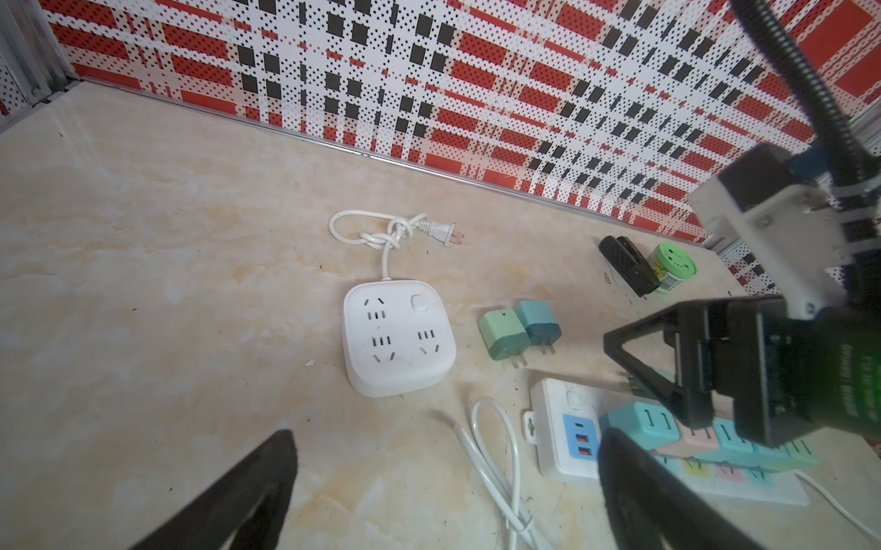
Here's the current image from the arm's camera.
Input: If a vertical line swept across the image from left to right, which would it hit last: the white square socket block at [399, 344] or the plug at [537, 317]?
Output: The plug.
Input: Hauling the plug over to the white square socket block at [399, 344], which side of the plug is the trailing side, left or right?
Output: Right.
